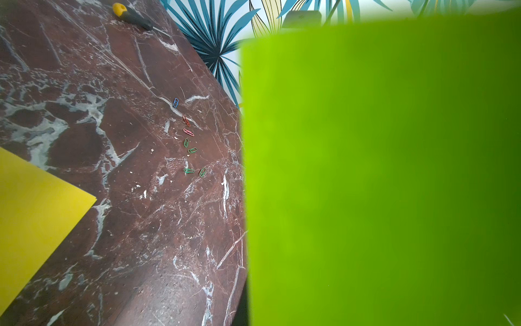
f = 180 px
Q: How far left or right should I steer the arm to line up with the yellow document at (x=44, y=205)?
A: 22.1 centimeters left.
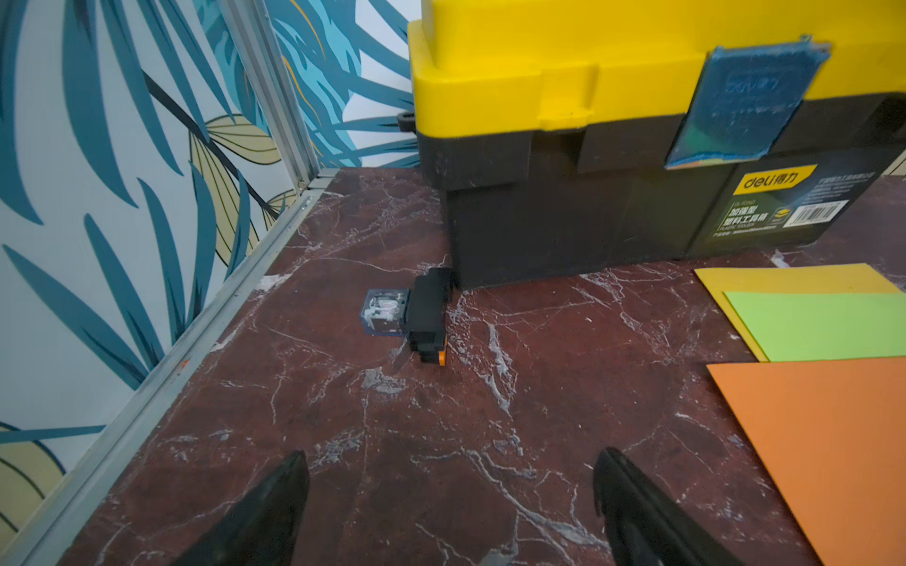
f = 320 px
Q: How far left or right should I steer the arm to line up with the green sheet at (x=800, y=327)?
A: 25.4 centimeters right.
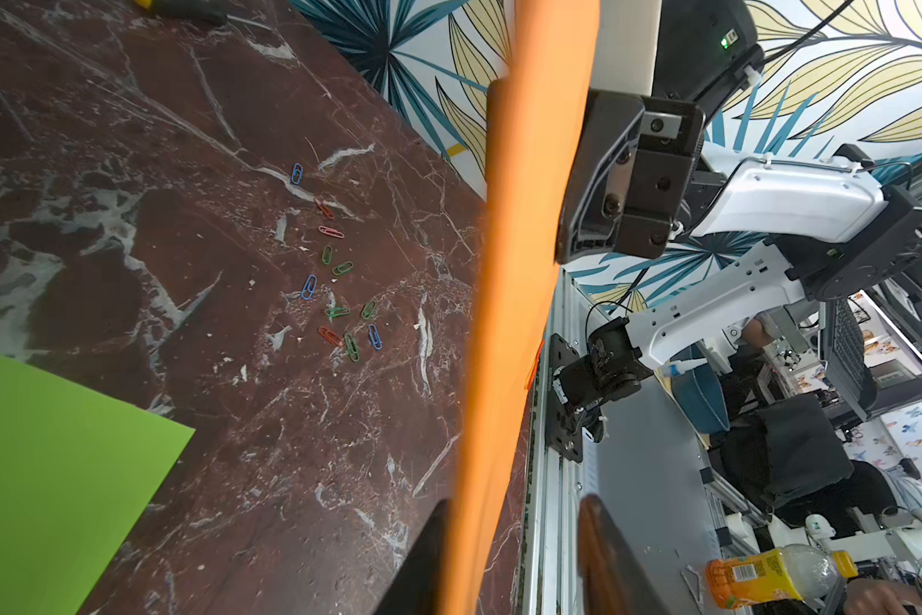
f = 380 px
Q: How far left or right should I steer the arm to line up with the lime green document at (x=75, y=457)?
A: 24.5 centimeters left.
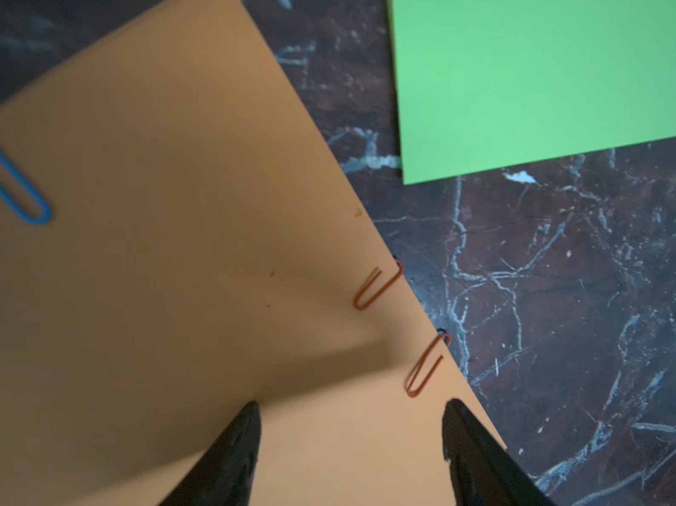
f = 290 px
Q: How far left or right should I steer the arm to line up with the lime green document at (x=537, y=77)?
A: 6.6 centimeters right.
